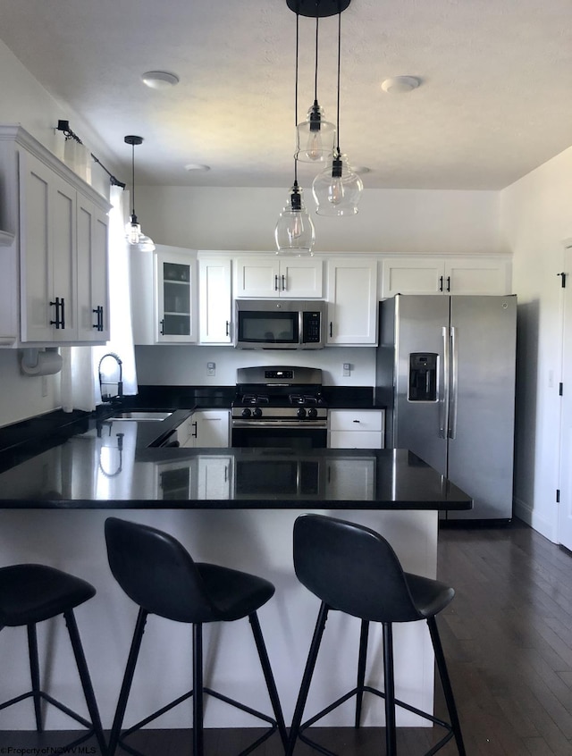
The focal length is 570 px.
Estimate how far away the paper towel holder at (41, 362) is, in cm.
293.0
